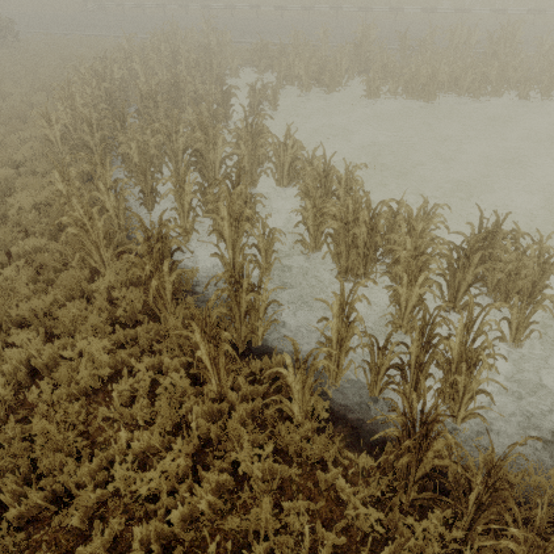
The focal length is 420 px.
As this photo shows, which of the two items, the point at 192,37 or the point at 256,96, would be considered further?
the point at 192,37

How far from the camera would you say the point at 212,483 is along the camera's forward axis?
15.9ft

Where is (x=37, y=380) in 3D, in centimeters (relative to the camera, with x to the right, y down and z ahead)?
(-316, 133, 597)

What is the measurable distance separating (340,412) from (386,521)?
1364 millimetres

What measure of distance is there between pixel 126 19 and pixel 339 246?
1236 inches

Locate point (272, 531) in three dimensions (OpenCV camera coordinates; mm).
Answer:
(-23, 2387, 4298)

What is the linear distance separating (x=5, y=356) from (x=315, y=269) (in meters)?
5.11

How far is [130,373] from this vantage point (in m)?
6.37

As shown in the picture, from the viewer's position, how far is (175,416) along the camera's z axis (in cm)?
554

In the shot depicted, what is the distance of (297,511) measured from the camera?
4808 millimetres

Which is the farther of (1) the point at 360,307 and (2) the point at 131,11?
(2) the point at 131,11

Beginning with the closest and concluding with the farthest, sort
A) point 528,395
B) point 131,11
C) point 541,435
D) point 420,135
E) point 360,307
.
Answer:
point 541,435, point 528,395, point 360,307, point 420,135, point 131,11

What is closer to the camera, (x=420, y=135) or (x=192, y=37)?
(x=420, y=135)

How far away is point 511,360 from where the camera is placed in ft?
20.6

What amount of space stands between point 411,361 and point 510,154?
32.9 feet

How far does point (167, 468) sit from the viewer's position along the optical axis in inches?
186

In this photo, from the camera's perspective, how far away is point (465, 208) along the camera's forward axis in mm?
10022

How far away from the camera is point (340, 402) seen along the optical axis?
5810 millimetres

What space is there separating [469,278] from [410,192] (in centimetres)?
494

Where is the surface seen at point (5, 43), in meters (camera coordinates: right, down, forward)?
(-15.87, -13.77, 24.35)

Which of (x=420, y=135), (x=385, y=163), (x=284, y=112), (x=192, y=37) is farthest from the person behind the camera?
(x=192, y=37)
